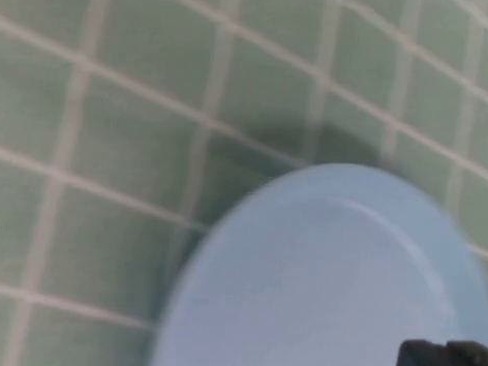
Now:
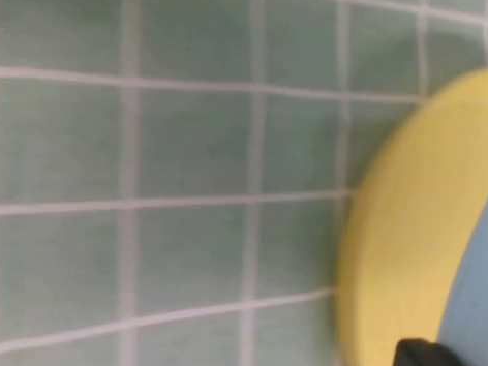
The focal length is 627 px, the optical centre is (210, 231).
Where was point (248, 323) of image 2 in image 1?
out of view
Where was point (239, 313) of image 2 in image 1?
out of view
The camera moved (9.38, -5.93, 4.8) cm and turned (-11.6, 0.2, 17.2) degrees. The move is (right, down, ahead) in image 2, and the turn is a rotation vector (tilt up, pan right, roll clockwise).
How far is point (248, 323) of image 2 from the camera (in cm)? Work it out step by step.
Same point in image 1: out of view, so can't triangulate
Depth by eye ~ 25.7 cm
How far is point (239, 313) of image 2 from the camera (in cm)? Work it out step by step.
Same point in image 1: out of view, so can't triangulate
Depth by eye ~ 25.5 cm
